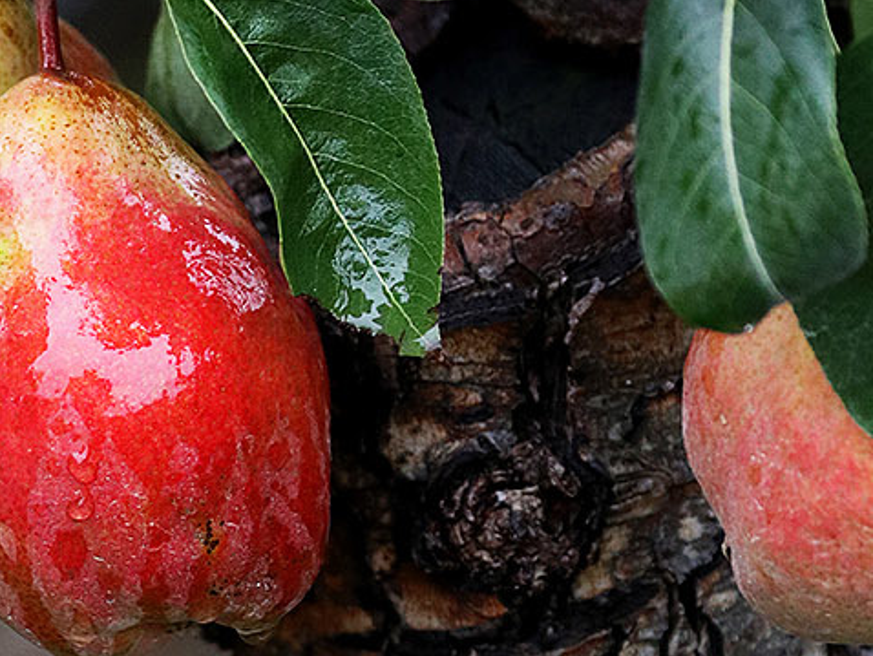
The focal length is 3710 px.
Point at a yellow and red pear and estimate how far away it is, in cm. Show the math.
Position in the image: (115, 391)
Opposite edges: (81, 77), (136, 642)
Apparent size = √((136 − 81)² + (642 − 77)²) = 568 px
Physical size ≈ 8.6 cm
Depth = focal length × physical size ÷ apparent size = 3710 × 8.6 ÷ 568 = 56.2 cm
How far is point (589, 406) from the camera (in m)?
0.634
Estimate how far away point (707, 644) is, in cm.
65.4
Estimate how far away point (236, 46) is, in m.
0.562
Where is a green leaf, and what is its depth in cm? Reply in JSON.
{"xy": [316, 123], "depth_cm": 55.8}
